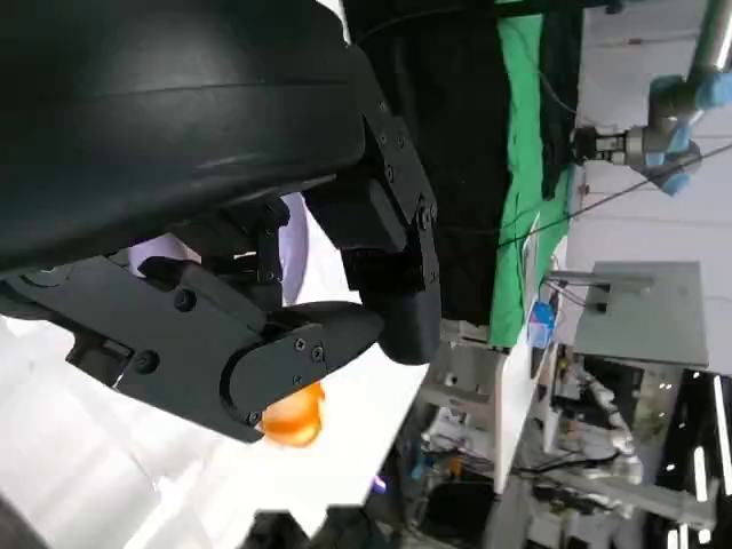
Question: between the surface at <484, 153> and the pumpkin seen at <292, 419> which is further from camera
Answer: The surface at <484, 153>.

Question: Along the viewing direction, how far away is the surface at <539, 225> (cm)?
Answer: 116.4 cm.

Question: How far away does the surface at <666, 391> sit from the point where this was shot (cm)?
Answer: 488.0 cm.

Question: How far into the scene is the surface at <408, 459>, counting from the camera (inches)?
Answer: 51.1 in.

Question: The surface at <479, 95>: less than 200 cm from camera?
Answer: Yep.

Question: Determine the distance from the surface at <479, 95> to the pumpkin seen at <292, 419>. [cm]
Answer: 68.9 cm.

